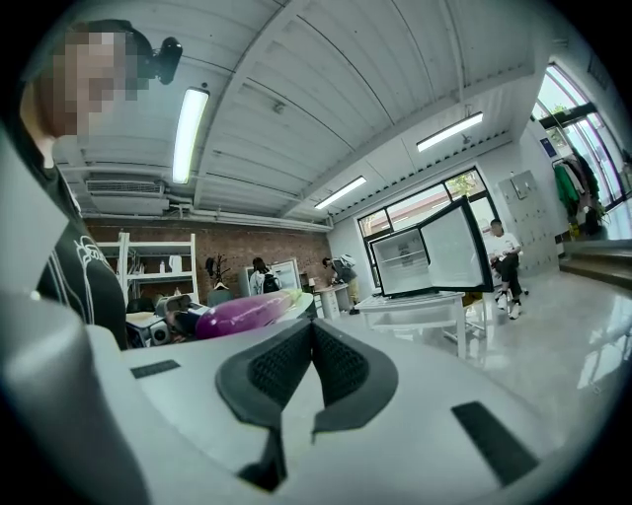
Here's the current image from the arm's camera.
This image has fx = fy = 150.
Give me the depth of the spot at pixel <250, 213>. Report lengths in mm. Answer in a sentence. The distance from the camera to the spot at pixel <250, 213> is 3467mm.
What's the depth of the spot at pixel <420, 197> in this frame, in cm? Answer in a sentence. The depth of the spot at pixel <420, 197> is 338.0cm.
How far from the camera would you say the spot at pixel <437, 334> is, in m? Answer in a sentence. In camera coordinates, the spot at pixel <437, 334> has a depth of 1.253m.
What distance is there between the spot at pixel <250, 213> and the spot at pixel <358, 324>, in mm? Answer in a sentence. The real-world distance between the spot at pixel <250, 213> and the spot at pixel <358, 324> is approximately 3547mm.
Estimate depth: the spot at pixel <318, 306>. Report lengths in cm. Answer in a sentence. The distance from the camera to the spot at pixel <318, 306> is 356.2cm.
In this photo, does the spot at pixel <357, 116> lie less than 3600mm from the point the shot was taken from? Yep.
